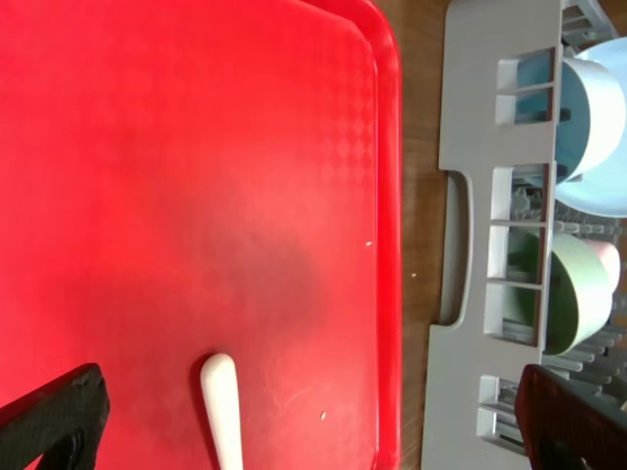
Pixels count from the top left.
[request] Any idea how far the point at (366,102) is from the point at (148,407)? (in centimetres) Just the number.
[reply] 25.6
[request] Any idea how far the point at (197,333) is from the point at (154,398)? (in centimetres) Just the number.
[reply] 4.0
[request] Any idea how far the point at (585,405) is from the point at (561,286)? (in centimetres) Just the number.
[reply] 31.4
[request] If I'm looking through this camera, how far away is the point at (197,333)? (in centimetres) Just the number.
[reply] 24.1
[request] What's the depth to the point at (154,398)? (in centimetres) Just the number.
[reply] 22.5
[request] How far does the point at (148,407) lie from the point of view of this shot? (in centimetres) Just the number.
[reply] 22.3
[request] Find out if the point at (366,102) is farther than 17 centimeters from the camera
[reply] yes
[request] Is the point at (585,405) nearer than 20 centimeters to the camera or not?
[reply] yes
